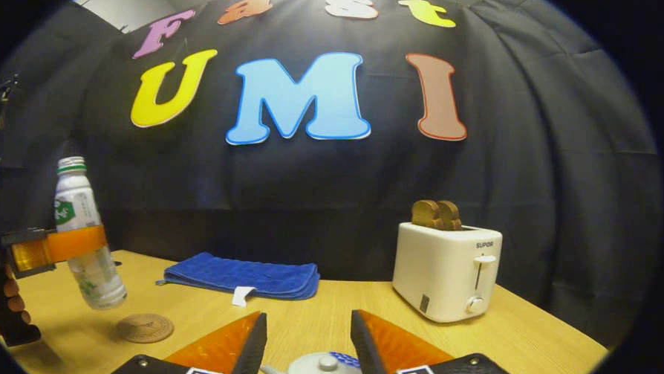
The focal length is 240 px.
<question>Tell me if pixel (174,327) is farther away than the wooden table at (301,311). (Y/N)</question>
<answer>N</answer>
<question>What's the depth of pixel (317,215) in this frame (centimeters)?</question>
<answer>55.0 centimeters from the camera.</answer>
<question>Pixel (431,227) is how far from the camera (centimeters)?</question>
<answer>Looks like 38.7 centimeters.</answer>
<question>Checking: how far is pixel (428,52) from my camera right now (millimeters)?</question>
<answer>It's roughly 586 millimeters from the lens.</answer>
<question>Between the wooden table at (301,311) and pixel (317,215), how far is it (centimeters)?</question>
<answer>Just about 25.9 centimeters.</answer>
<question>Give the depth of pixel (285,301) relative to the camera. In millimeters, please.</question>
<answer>Its depth is about 385 millimeters.</answer>
